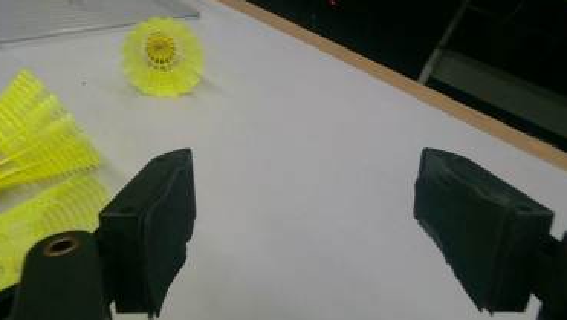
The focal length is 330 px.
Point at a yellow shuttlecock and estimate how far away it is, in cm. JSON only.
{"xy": [162, 55], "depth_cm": 27.6}
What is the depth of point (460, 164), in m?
0.087
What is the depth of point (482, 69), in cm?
147.4
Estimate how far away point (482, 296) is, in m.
0.074
